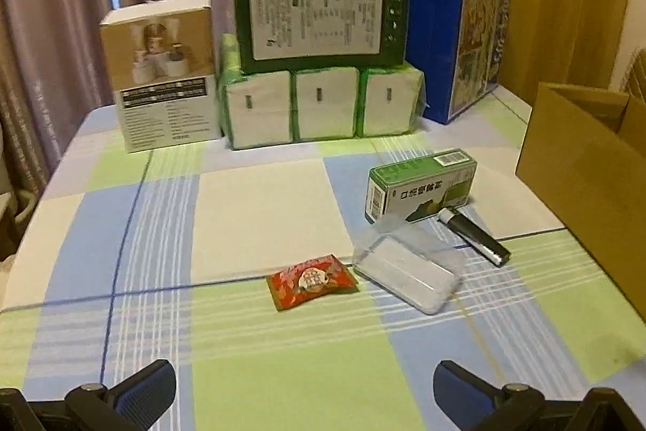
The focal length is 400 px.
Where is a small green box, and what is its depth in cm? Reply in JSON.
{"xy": [412, 189], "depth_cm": 35.4}
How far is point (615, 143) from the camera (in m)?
0.282
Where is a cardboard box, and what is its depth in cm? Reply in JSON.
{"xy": [157, 47], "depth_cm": 39.9}
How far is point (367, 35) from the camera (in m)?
0.414
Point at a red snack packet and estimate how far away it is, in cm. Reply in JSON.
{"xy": [305, 281], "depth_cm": 32.2}
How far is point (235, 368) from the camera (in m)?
0.278
